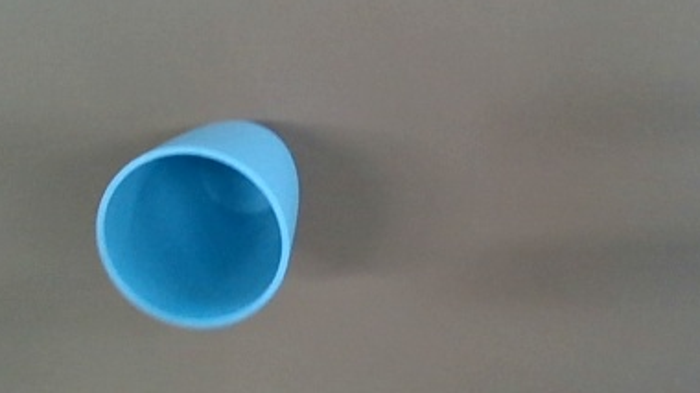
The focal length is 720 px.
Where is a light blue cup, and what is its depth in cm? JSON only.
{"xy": [198, 216], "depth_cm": 38.0}
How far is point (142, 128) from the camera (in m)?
0.384
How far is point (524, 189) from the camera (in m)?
0.388
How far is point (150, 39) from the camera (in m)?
0.369
